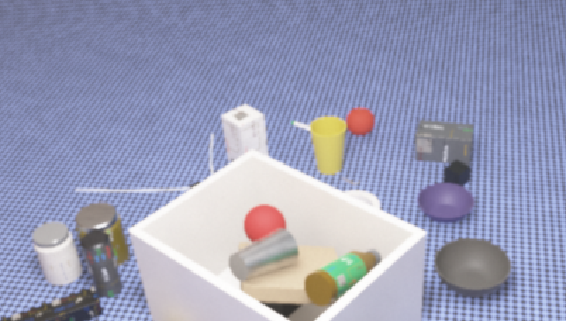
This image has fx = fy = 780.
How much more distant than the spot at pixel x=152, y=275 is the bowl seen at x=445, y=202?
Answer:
31 cm
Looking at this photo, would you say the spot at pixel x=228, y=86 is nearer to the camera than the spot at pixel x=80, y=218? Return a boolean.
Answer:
false
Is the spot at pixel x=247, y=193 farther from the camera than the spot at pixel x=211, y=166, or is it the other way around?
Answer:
the spot at pixel x=211, y=166
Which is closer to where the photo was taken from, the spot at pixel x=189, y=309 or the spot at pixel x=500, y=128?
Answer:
the spot at pixel x=189, y=309
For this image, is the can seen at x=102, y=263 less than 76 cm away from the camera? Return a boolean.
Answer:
false
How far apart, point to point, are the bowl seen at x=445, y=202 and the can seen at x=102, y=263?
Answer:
72 cm
